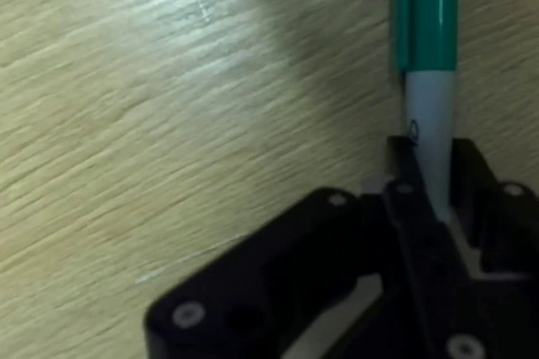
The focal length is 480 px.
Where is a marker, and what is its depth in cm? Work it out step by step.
Location: (425, 6)
Endpoints: (402, 72), (454, 73)
Span in pixels = √((454 - 402)² + (73 - 72)²) = 52 px
Actual span ≈ 1.9 cm
Distance from the camera = focal length · actual span / span in pixels = 480 · 1.9 / 52 = 17.5 cm
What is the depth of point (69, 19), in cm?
18.5
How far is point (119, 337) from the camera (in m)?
0.191
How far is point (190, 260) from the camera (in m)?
0.193
